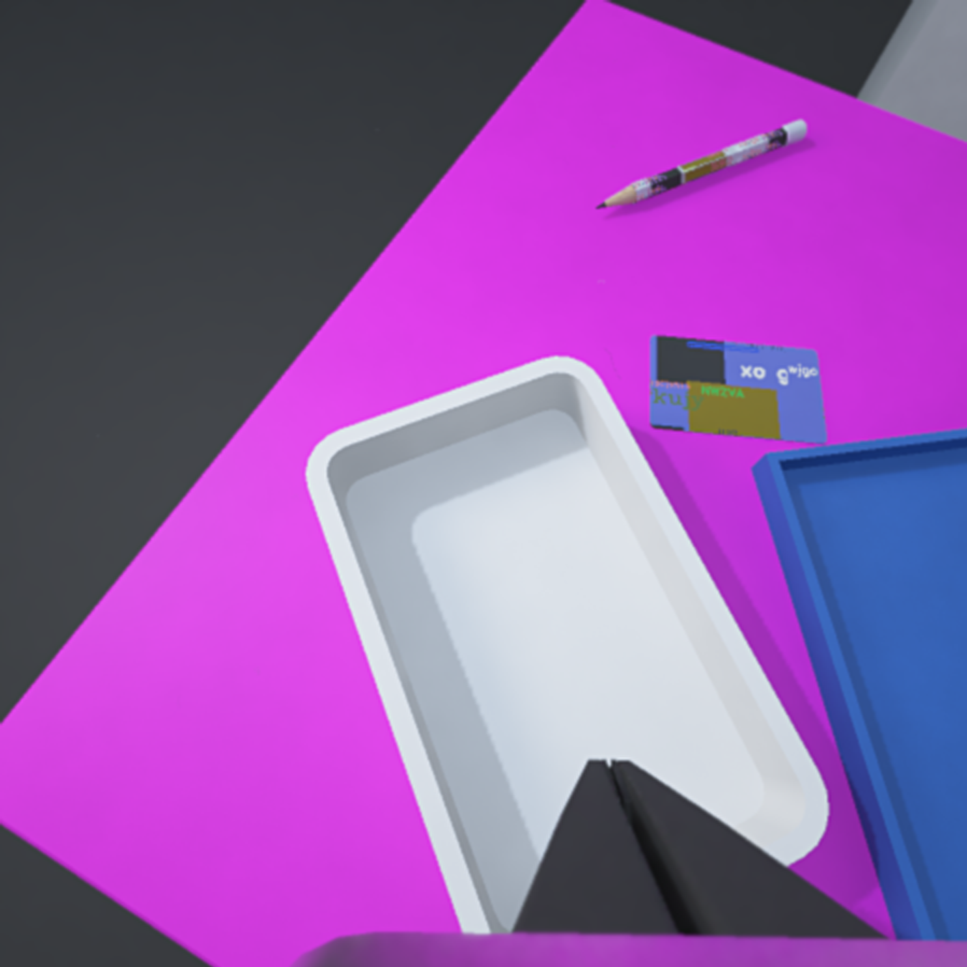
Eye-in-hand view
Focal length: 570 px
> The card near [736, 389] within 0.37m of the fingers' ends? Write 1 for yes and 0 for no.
1
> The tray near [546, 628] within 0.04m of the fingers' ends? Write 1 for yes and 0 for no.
0
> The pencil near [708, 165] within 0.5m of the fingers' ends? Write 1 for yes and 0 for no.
1
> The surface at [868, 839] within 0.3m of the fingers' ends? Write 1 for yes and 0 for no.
1
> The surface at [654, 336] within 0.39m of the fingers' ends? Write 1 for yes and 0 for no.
1
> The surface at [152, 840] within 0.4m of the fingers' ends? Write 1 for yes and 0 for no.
1
